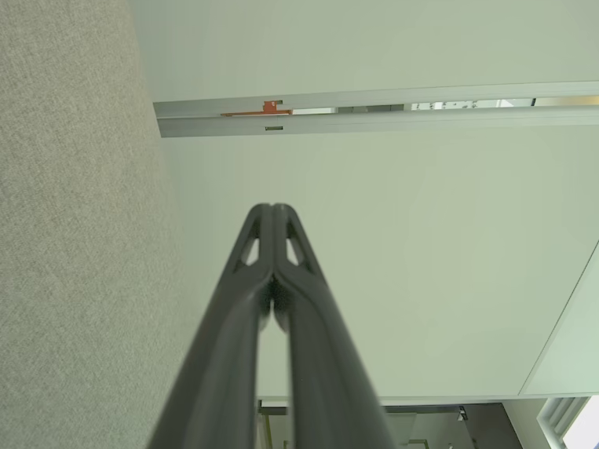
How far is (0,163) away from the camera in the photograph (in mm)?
174

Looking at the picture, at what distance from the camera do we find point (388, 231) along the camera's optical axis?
910 millimetres

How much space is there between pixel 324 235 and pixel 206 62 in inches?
18.11

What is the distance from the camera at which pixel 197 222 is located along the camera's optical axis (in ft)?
2.87

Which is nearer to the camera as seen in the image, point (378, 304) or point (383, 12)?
point (383, 12)

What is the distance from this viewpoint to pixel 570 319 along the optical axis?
113.4 cm

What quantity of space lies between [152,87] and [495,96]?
0.64 metres

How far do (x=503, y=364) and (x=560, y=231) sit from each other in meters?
0.50

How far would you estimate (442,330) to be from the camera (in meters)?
1.12

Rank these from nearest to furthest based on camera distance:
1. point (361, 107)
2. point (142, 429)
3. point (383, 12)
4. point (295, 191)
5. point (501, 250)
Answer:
1. point (142, 429)
2. point (383, 12)
3. point (361, 107)
4. point (295, 191)
5. point (501, 250)

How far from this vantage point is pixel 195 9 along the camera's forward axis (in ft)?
1.99

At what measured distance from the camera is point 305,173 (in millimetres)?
808

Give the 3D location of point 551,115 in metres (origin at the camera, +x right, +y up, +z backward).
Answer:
(0.486, 0.211, -0.763)

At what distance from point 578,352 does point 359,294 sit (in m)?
0.72

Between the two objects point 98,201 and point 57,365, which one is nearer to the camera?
point 57,365

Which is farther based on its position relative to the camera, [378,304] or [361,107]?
[378,304]

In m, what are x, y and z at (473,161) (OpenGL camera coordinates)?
(0.356, 0.131, -0.812)

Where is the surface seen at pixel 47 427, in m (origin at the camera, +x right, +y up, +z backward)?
(-0.147, -0.120, -0.215)

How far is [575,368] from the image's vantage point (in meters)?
1.29

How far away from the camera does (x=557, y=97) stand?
0.74 metres

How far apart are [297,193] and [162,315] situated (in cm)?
49.4

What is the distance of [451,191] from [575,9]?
0.38 m

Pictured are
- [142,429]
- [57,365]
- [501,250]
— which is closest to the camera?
[57,365]
